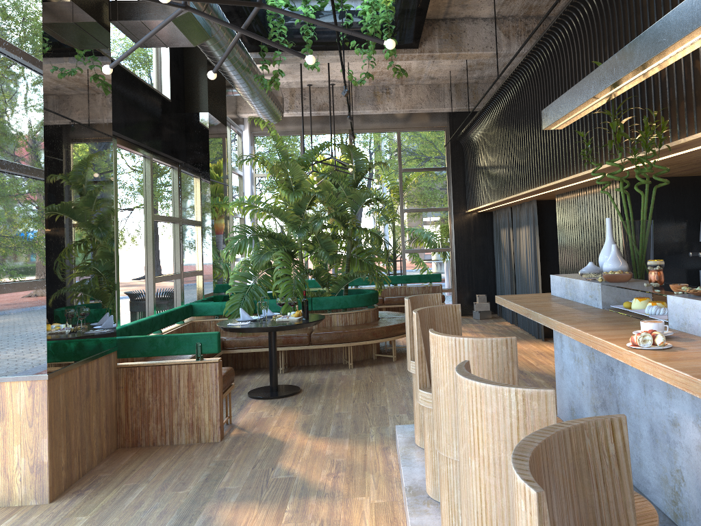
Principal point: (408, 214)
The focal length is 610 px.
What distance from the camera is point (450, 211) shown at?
1219cm

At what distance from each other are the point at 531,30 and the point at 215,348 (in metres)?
5.81

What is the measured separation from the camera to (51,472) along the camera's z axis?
3729 millimetres

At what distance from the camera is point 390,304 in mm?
11432

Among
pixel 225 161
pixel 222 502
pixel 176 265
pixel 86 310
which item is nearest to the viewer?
pixel 222 502

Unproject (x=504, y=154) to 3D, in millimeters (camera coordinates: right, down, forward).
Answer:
(1359, -852, 8641)

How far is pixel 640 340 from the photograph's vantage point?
2.32 meters

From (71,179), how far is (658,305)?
12.3ft

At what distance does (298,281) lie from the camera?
766 centimetres

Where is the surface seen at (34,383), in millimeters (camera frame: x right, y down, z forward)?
(-2289, 1034, 3724)

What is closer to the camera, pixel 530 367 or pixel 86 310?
pixel 86 310

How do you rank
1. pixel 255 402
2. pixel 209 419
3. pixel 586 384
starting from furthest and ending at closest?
pixel 255 402
pixel 209 419
pixel 586 384

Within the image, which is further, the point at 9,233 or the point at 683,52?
the point at 9,233

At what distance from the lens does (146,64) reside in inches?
264

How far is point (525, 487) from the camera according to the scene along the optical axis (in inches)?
36.9

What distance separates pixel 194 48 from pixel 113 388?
474 centimetres

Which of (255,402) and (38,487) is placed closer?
(38,487)

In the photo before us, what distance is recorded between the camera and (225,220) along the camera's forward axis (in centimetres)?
854

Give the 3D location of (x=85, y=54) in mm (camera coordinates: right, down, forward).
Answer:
(-2349, -1163, 4423)

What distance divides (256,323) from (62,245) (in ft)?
7.76

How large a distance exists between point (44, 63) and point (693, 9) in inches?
147

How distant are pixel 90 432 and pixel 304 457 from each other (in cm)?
151

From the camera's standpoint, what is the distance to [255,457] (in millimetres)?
4367
